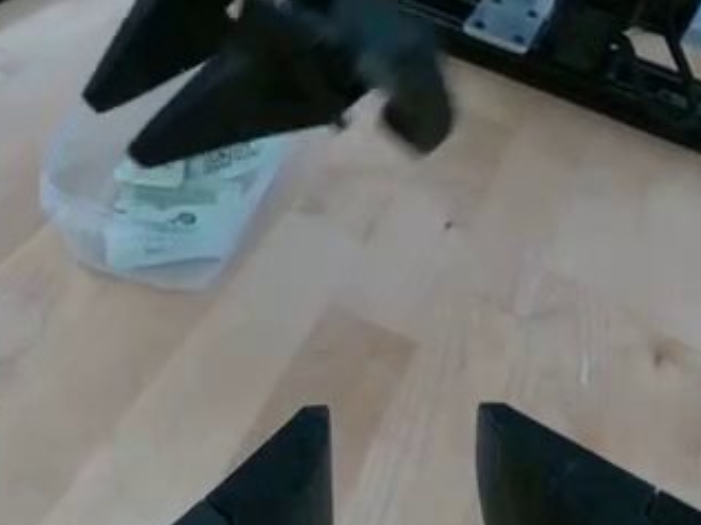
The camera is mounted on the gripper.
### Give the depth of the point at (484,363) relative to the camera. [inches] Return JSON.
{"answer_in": 13.3}

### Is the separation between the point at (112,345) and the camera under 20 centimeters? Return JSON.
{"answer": false}

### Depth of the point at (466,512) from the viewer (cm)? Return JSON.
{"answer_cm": 27.9}

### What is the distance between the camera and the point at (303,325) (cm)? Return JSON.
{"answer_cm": 33.1}

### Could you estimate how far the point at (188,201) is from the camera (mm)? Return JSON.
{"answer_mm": 339}

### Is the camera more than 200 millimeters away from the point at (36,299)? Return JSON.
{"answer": true}

